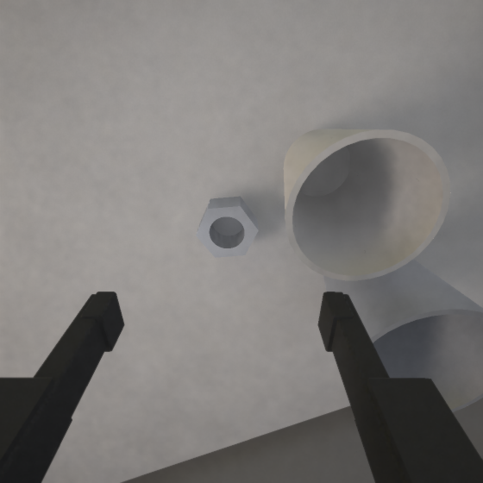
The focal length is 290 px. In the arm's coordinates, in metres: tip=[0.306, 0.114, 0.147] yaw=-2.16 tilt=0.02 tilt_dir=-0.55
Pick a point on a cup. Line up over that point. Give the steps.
Cup: pixel (362, 200)
Spot straight below the gripper: (228, 222)
Error right in the picture ~ 0.084 m
Error up in the picture ~ 0.031 m
Picture right, in the arm's axes = (cos(yaw), sin(yaw)) = (cos(-2.16), sin(-2.16)) = (-0.556, -0.831)
Picture up, in the arm's axes = (-sin(yaw), cos(yaw)) = (0.831, -0.556)
Move = error right * picture right + error up * picture up = 0.084 * (-0.556, -0.831) + 0.031 * (0.831, -0.556) = (-0.021, -0.087) m
New position = tip + move = (0.306, 0.114) + (-0.021, -0.087) = (0.285, 0.027) m
Distance to move = sqrt((-0.021)**2 + (-0.087)**2) = 0.089 m
Lined up before the move (within 0.02 m)? 0.089 >= 0.02, so no
